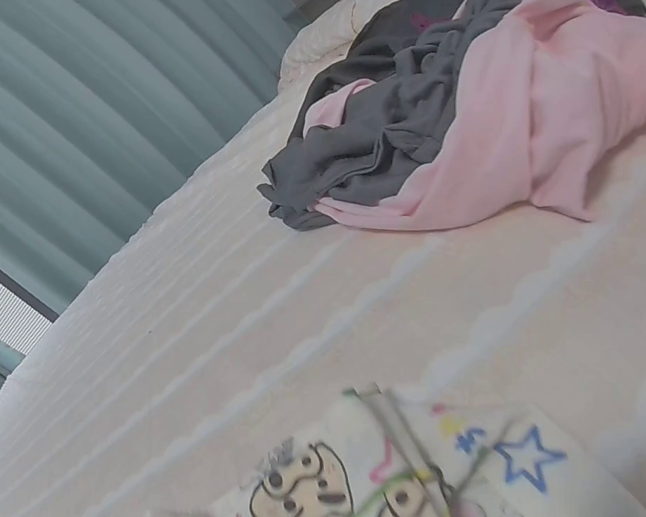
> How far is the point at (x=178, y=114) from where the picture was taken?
The point at (x=178, y=114) has a depth from the camera of 1340 millimetres.
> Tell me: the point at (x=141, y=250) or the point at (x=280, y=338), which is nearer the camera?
In the comparison between the point at (x=141, y=250) and the point at (x=280, y=338), the closer to the camera is the point at (x=280, y=338).
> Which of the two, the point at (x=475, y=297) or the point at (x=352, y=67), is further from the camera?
Of the pair the point at (x=475, y=297) and the point at (x=352, y=67), the one farther out is the point at (x=352, y=67).
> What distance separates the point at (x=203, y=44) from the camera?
The distance between the camera and the point at (x=203, y=44) comes out to 1317 millimetres.
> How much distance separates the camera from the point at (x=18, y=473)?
The point at (x=18, y=473) appears at a camera distance of 344 millimetres.
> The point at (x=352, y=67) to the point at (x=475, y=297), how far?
From the point at (x=352, y=67) to the point at (x=475, y=297) it is 355 millimetres.
